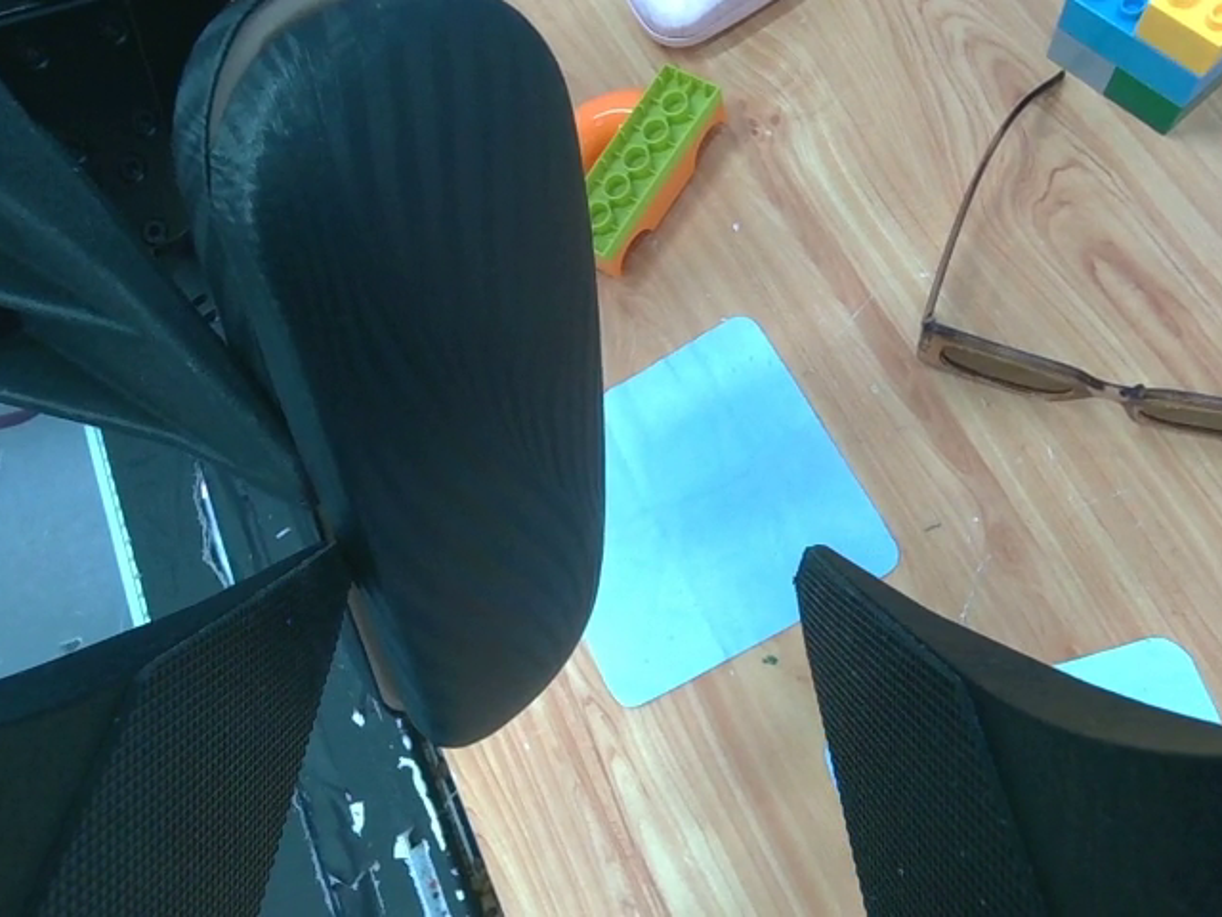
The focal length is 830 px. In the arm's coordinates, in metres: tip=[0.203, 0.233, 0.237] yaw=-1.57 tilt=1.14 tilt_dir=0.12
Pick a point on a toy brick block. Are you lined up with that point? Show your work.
Toy brick block: pixel (1184, 39)
Where the gripper would land, going straight down: (720, 624)
Error right in the image ≈ 0.191 m
Error up in the image ≈ 0.211 m
Image right, in the arm's axes = (cos(yaw), sin(yaw)) = (cos(-1.57), sin(-1.57)) = (0.001, -1.000)
Image up, in the arm's axes = (-sin(yaw), cos(yaw)) = (1.000, 0.001)
Move = error right × image right + error up × image up = 0.191 × (0.001, -1.000) + 0.211 × (1.000, 0.001) = (0.211, -0.191) m
Goal = tip + move = (0.203, 0.233) + (0.211, -0.191) = (0.414, 0.042) m
Distance to move = √(0.211² + (-0.191)²) = 0.285 m
Lined up (within 0.02 m)? 0.285 ≥ 0.02, so no
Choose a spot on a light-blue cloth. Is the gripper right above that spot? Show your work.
Light-blue cloth: pixel (736, 488)
Where the gripper would land, going straight down: (720, 624)
Error right in the image ≈ 0.010 m
Error up in the image ≈ 0.060 m
Image right, in the arm's axes = (cos(yaw), sin(yaw)) = (cos(-1.57), sin(-1.57)) = (0.001, -1.000)
Image up, in the arm's axes = (-sin(yaw), cos(yaw)) = (1.000, 0.001)
Move = error right × image right + error up × image up = 0.010 × (0.001, -1.000) + 0.060 × (1.000, 0.001) = (0.060, -0.010) m
Goal = tip + move = (0.203, 0.233) + (0.060, -0.010) = (0.263, 0.223) m
Distance to move = √(0.060² + (-0.010)²) = 0.061 m
Lined up (within 0.02 m)? 0.061 ≥ 0.02, so no
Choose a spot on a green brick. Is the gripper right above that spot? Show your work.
Green brick: pixel (667, 123)
Where the gripper would land, going straight down: (720, 624)
Error right in the image ≈ -0.012 m
Error up in the image ≈ 0.232 m
Image right, in the arm's axes = (cos(yaw), sin(yaw)) = (cos(-1.57), sin(-1.57)) = (0.001, -1.000)
Image up, in the arm's axes = (-sin(yaw), cos(yaw)) = (1.000, 0.001)
Move = error right × image right + error up × image up = -0.012 × (0.001, -1.000) + 0.232 × (1.000, 0.001) = (0.232, 0.012) m
Goal = tip + move = (0.203, 0.233) + (0.232, 0.012) = (0.435, 0.245) m
Distance to move = √(0.232² + 0.012²) = 0.232 m
Lined up (within 0.02 m)? 0.232 ≥ 0.02, so no
